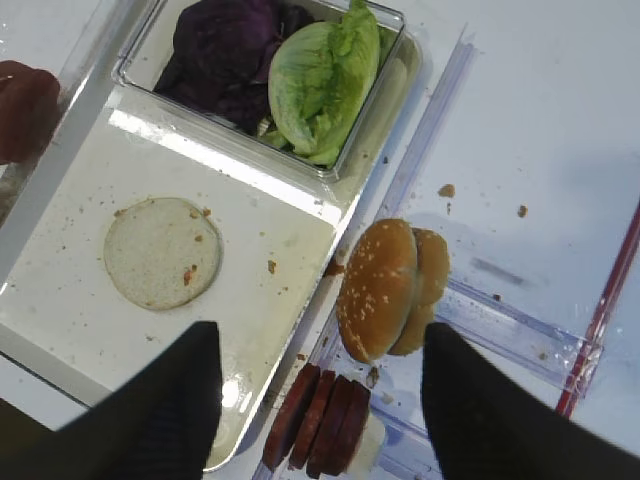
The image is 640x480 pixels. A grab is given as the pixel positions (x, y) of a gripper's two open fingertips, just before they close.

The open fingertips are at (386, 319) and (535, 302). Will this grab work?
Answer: No

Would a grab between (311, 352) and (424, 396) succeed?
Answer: No

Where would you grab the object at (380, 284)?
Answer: [[329, 274], [454, 312]]

